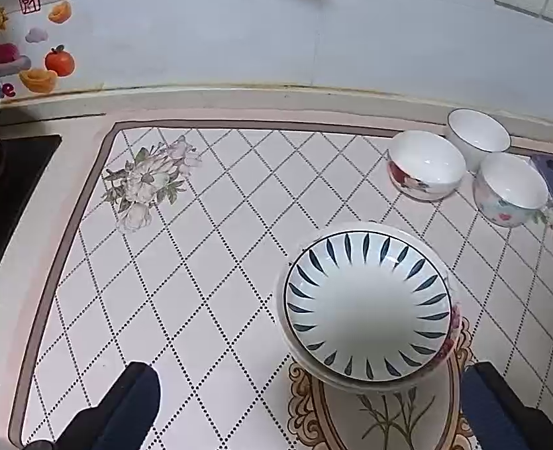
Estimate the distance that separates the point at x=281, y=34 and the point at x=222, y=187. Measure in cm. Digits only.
25.6

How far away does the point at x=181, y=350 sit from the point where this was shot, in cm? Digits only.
41.6

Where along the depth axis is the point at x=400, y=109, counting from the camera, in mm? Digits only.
665

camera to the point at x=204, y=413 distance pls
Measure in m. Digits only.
0.373

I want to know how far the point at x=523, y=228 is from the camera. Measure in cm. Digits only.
53.3

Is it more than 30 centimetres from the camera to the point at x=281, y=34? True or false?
true

